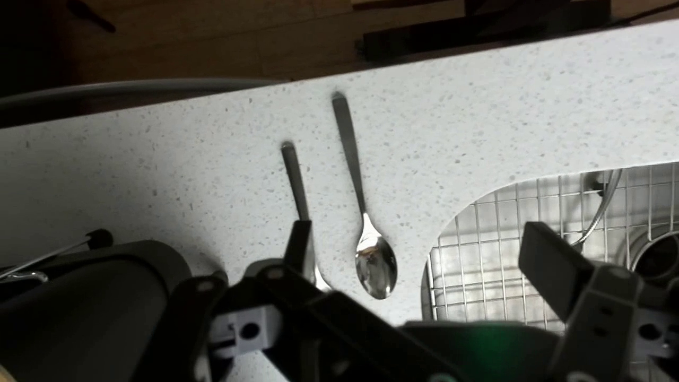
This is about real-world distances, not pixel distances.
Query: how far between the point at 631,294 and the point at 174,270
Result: 24.9 centimeters
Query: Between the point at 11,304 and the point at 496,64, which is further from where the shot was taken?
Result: the point at 496,64
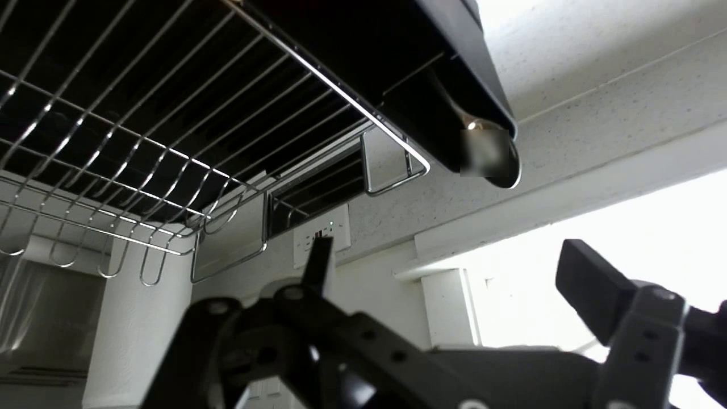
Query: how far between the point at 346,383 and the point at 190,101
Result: 33.8 centimeters
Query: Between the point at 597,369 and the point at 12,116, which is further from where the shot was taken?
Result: the point at 12,116
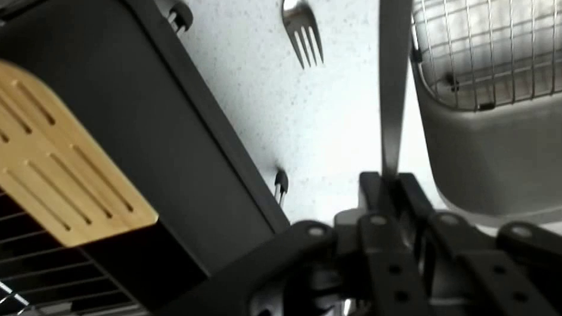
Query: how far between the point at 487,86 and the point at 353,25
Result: 37.2 centimeters
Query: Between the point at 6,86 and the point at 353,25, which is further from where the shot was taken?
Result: the point at 353,25
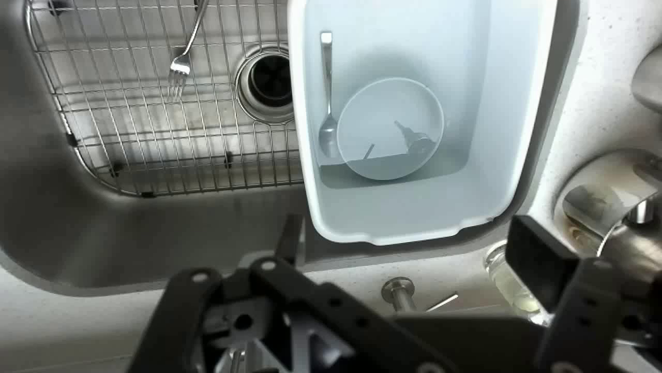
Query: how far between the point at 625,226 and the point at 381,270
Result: 42.1 centimeters
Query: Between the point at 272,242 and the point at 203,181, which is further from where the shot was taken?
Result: the point at 203,181
